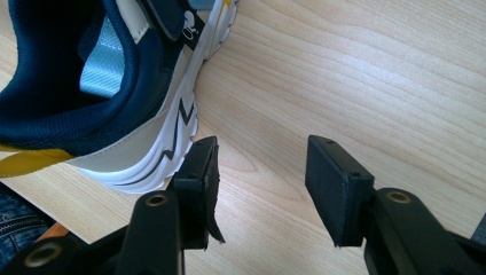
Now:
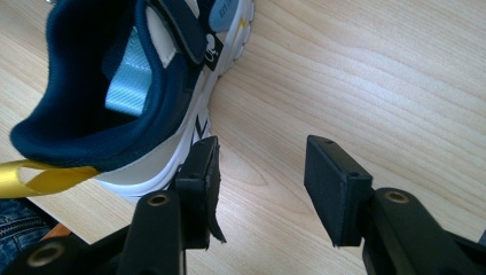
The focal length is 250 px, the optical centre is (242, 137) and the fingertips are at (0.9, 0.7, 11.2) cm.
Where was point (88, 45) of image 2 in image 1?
[61, 25]
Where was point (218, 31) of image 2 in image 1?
[199, 9]
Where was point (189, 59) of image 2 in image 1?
[164, 34]
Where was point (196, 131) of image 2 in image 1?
[181, 116]
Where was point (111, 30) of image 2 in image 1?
[86, 11]
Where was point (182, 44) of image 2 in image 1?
[155, 18]
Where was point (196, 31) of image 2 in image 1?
[171, 6]
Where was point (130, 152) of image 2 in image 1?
[102, 134]
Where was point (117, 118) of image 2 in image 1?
[92, 101]
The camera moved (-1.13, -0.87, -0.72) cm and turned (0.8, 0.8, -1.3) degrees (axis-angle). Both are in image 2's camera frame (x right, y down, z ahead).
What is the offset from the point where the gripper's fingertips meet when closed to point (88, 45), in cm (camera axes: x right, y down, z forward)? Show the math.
Match in image 1: (61, 25)
Lens distortion: small
Corrected for the turn = (61, 25) rotated by (-0.8, -0.8, 1.3) degrees = (59, 24)
Parallax in x = 59 - 88 = -29 px
Pixels from centre = 59 - 242 = -183 px
Depth = (focal length * move right - pixels from centre * move ahead) / parallax = (250 * (-1.13) - (-183) * (-0.72)) / (-29) = (-282.5 - 131.76) / (-29) = -414.26 / (-29) = 14.3 cm
Right of the camera = (x - centre x) * depth / focal length = (88 - 242) * 14.3 / 250 = -8.8 cm
Down from the camera = (y - centre y) * depth / focal length = (45 - 137) * 14.3 / 250 = -5.3 cm
From the fingertips = (right, down, depth) - fingertips = (-8.8, -5.3, 14.3) - (0.9, 0.7, 11.2) = (-9.7, -6.0, 3.1) cm
Between the fingers? no
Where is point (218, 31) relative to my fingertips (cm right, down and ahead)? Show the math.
Match in image 1: (199, 9)
Lens distortion: small
Corrected for the turn = (199, 9) rotated by (-0.8, -0.8, 1.3) degrees = (199, 12)
Parallax in x = 199 - 218 = -19 px
Pixels from centre = 199 - 242 = -43 px
Depth = (focal length * move right - pixels from centre * move ahead) / parallax = (250 * (-1.13) - (-43) * (-0.72)) / (-19) = (-282.5 - 30.96) / (-19) = -313.46 / (-19) = 16.5 cm
Right of the camera = (x - centre x) * depth / focal length = (218 - 242) * 16.5 / 250 = -1.6 cm
Down from the camera = (y - centre y) * depth / focal length = (31 - 137) * 16.5 / 250 = -7.0 cm
From the fingertips = (right, down, depth) - fingertips = (-1.6, -7.0, 16.5) - (0.9, 0.7, 11.2) = (-2.5, -7.7, 5.3) cm
Between the fingers? no
